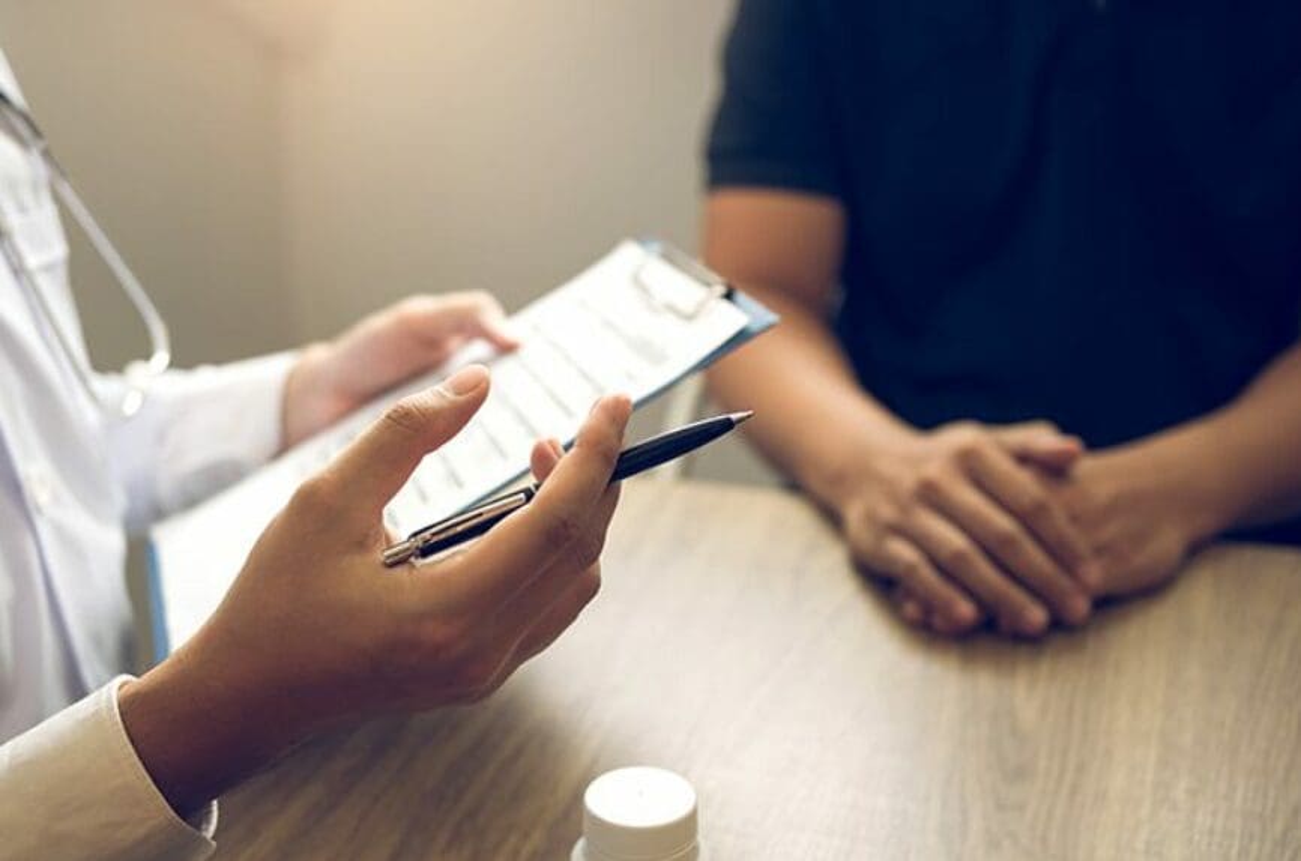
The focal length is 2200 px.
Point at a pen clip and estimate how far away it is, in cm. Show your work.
Location: (452, 528)
Edges: (383, 561), (531, 492)
Size in the image = sqrt((531 - 383)^2 + (561 - 492)^2) = 163 px
Physical size: about 5.6 cm
Depth = focal length * physical size / size in the image = 2200 * 5.6 / 163 = 75.6 cm
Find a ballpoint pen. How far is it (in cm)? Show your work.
Location: (525, 496)
Edges: (383, 559), (750, 412)
Size in the image = sqrt((750 - 383)^2 + (559 - 412)^2) = 395 px
Physical size: about 13.9 cm
Depth = focal length * physical size / size in the image = 2200 * 13.9 / 395 = 77.4 cm
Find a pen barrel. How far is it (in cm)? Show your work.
Location: (667, 448)
Edges: (610, 477), (733, 422)
Size in the image = sqrt((733 - 610)^2 + (477 - 422)^2) = 135 px
Physical size: about 4.8 cm
Depth = focal length * physical size / size in the image = 2200 * 4.8 / 135 = 78.2 cm
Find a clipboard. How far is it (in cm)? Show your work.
Location: (612, 280)
Edges: (152, 586), (729, 284)
Size in the image = sqrt((729 - 152)^2 + (586 - 284)^2) = 651 px
Physical size: about 28.0 cm
Depth = focal length * physical size / size in the image = 2200 * 28.0 / 651 = 94.6 cm
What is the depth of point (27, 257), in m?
0.994
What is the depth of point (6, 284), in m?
0.967
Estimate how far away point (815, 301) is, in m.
1.298
